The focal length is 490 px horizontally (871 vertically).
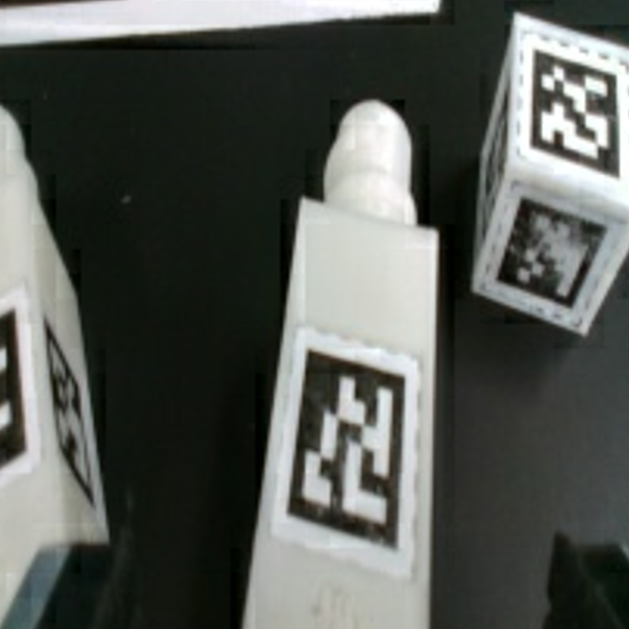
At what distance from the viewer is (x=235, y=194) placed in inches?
5.84

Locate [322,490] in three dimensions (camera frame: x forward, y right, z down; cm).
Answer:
(8.9, 0.1, 1.8)

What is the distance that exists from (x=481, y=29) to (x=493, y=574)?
108 mm

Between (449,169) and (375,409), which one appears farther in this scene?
(449,169)

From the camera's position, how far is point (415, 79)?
6.48 inches

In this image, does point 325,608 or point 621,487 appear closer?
point 325,608

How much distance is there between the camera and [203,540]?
0.382ft

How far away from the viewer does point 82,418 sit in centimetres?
11.3

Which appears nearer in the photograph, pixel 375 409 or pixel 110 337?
pixel 375 409

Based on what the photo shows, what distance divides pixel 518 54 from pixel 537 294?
0.036 m

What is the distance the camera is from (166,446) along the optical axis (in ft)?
0.404

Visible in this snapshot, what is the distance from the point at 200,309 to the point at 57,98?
0.069 metres

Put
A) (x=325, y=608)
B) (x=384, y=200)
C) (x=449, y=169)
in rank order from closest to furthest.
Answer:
(x=325, y=608) < (x=384, y=200) < (x=449, y=169)

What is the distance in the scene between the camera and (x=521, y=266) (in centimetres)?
12.9

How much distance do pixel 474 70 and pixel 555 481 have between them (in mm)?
82

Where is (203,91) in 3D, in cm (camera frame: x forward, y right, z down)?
(16.1, -3.6, -4.1)

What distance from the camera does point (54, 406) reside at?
0.095 meters

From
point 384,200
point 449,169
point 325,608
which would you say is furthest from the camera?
point 449,169

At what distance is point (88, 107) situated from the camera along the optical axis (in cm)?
15.8

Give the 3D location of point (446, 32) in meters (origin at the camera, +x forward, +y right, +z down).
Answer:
(0.172, 0.046, -0.055)

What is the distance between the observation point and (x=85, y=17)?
171 mm

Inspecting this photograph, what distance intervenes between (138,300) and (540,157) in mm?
105

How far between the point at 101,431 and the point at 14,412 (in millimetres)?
33
